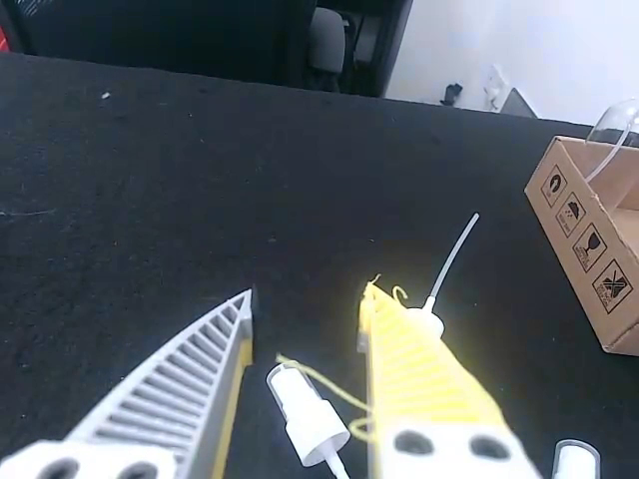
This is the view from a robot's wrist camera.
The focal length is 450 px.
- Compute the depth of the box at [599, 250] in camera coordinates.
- The camera is 0.304 m from the box at [599, 250].
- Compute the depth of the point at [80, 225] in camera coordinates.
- The camera is 0.305 m from the point at [80, 225].
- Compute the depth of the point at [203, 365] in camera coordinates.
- The camera is 0.090 m from the point at [203, 365].
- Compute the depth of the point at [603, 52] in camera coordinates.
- The camera is 1.164 m from the point at [603, 52].
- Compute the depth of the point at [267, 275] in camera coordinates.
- The camera is 0.292 m from the point at [267, 275].
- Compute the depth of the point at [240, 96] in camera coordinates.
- The camera is 0.470 m from the point at [240, 96].
